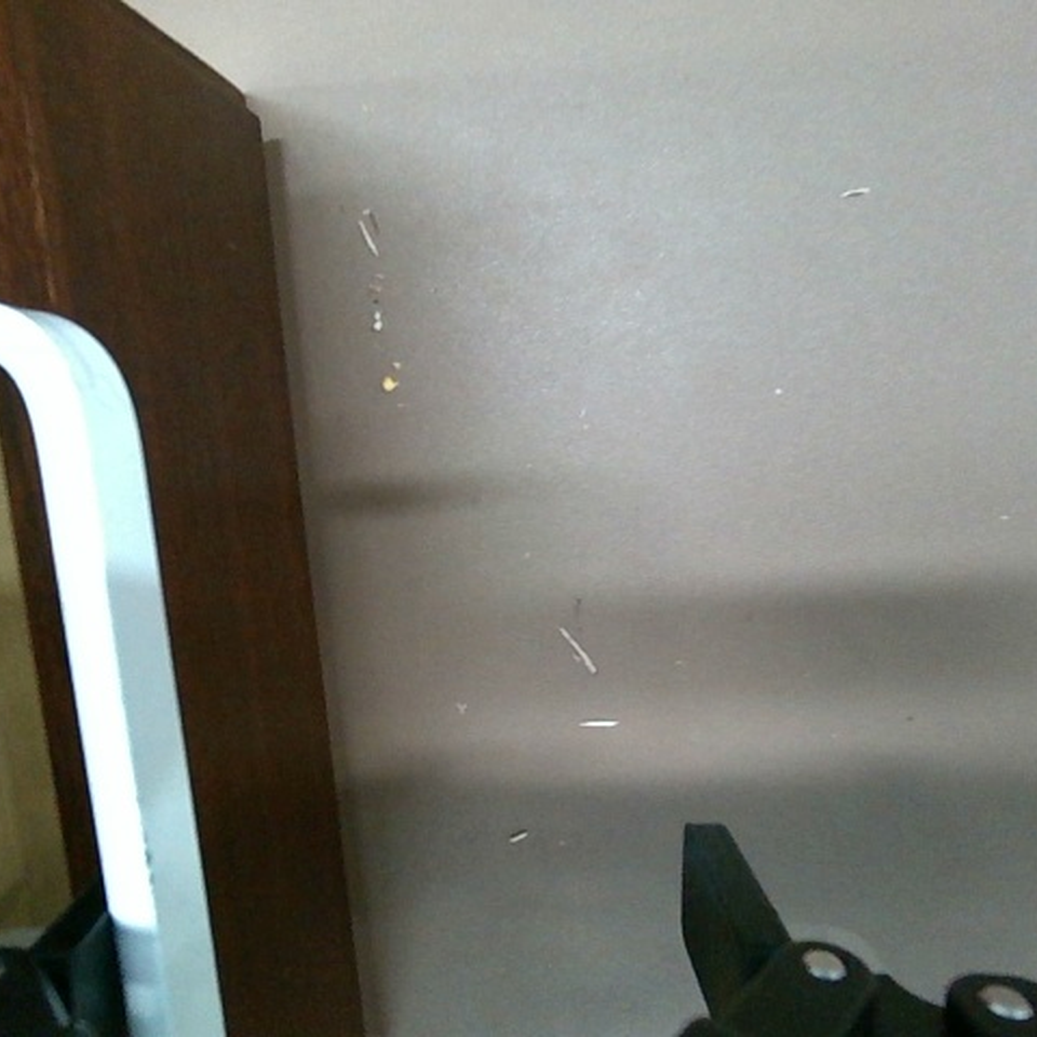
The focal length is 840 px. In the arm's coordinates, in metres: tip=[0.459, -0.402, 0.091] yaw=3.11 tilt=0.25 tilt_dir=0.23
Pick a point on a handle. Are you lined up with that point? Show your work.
Handle: at (119, 651)
Where the gripper would land: (533, 680)
Offset right in the image ≈ -0.028 m
Offset up in the image ≈ 0.052 m
Image right, in the arm's axes = (cos(yaw), sin(yaw)) = (cos(3.11), sin(3.11)) = (-1.000, 0.032)
Image up, in the arm's axes = (-sin(yaw), cos(yaw)) = (-0.032, -1.000)
Move = offset right × image right + offset up × image up = -0.028 × (-1.000, 0.032) + 0.052 × (-0.032, -1.000) = (0.026, -0.053) m
Goal = tip + move = (0.459, -0.402) + (0.026, -0.053) = (0.485, -0.455) m
Length of the move = √(0.026² + (-0.053)²) = 0.059 m
Lined up (within 0.02 m)? 0.059 ≥ 0.02, so no
